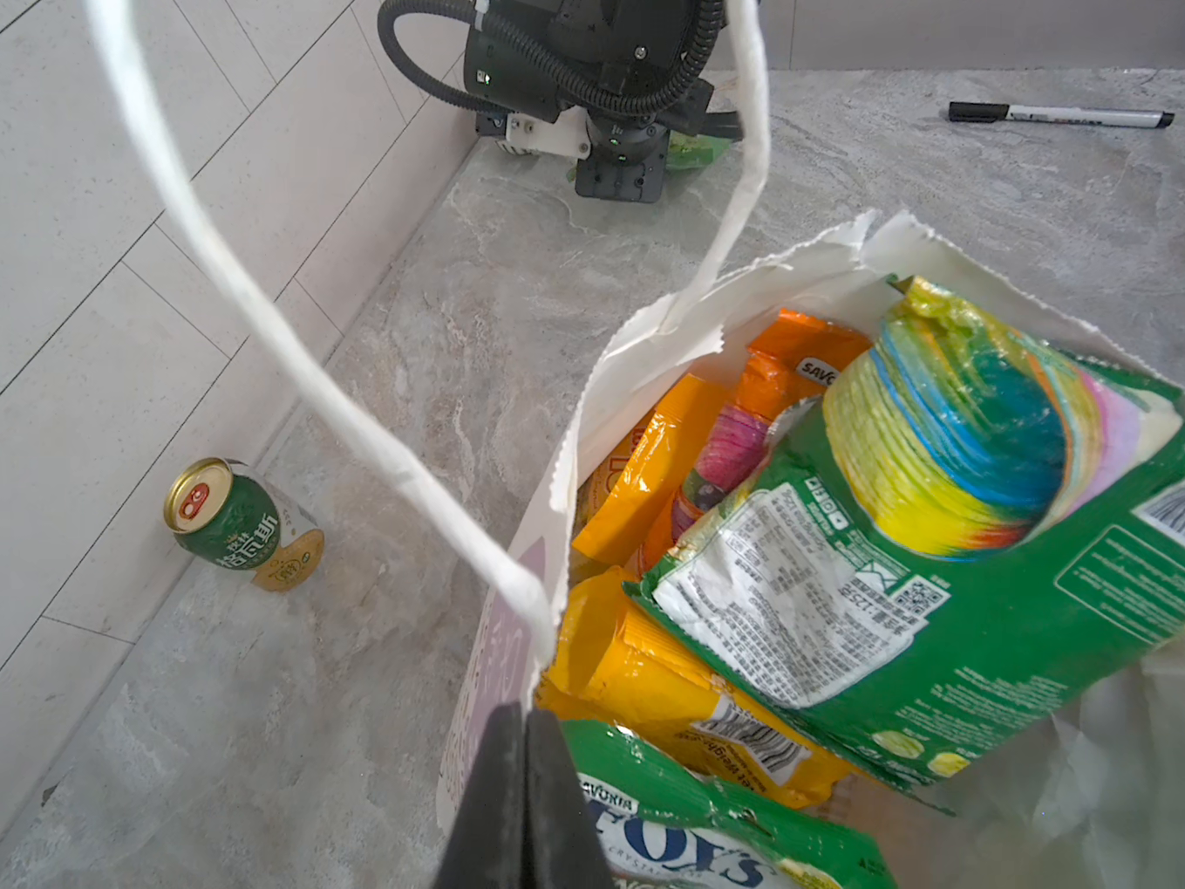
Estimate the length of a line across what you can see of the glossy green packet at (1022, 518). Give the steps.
Physical size: about 14.7 cm
Edge pixels: (820, 745), (1151, 376)
Size in the image = sqrt((1151 - 820)^2 + (745 - 376)^2) = 496 px
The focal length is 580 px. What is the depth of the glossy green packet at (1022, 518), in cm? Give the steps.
Depth = focal length * physical size / size in the image = 580 * 14.7 / 496 = 17.2 cm
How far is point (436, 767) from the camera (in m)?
0.38
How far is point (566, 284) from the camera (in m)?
0.56
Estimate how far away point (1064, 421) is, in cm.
14.6
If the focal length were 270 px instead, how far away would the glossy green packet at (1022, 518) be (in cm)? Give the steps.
Depth = focal length * physical size / size in the image = 270 * 14.7 / 496 = 8.0 cm
